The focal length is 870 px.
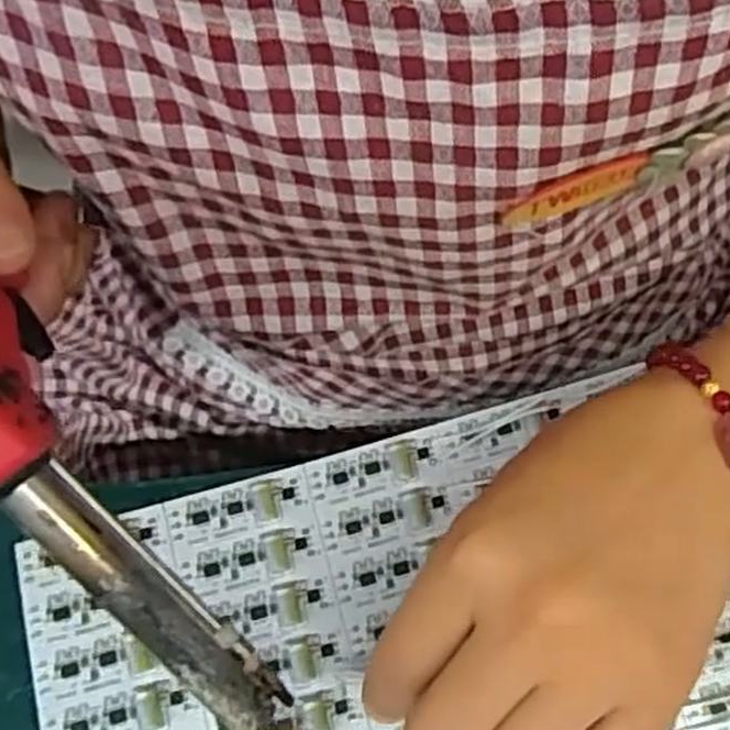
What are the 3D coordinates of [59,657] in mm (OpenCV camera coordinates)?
(-91, 93, 287)

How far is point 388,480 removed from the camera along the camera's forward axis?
0.974 ft

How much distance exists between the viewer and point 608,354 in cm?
37.1

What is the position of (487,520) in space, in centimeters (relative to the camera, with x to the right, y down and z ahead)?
(3.0, 3.7, 20.2)

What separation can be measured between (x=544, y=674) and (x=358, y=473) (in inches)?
4.73

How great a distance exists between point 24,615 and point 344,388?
144mm

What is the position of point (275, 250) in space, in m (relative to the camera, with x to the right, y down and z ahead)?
(-0.023, -0.033, 0.282)

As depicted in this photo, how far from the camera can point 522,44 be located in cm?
18.8

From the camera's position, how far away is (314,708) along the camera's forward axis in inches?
10.43

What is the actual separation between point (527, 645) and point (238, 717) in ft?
0.271

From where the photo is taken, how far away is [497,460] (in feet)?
0.966

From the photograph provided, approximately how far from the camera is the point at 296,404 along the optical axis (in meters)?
0.402

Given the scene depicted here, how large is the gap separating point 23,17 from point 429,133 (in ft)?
0.299

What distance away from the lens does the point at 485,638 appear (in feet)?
0.653

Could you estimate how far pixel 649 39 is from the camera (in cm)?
18.4

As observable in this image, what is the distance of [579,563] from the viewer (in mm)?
192

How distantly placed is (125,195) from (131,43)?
54mm
